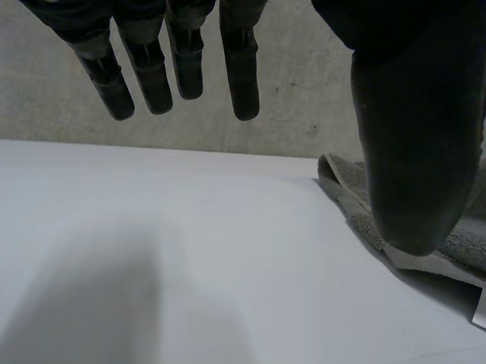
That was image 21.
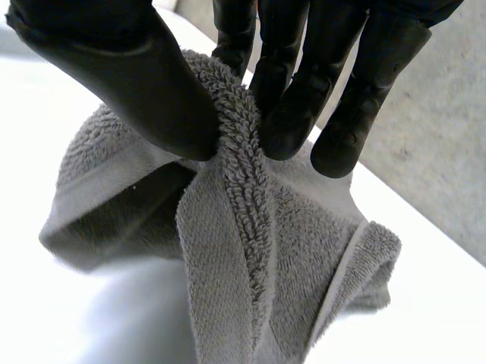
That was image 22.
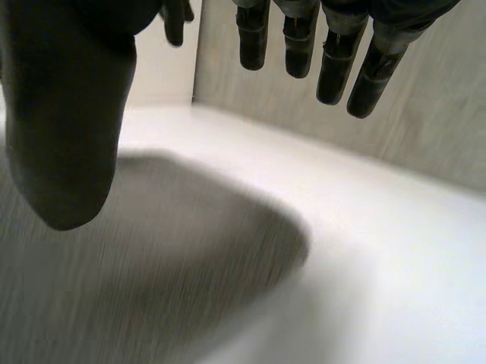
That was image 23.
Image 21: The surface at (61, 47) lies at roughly 522 millimeters from the camera.
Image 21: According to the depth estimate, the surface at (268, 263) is 311 millimeters from the camera.
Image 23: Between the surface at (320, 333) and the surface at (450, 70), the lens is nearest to the surface at (320, 333).
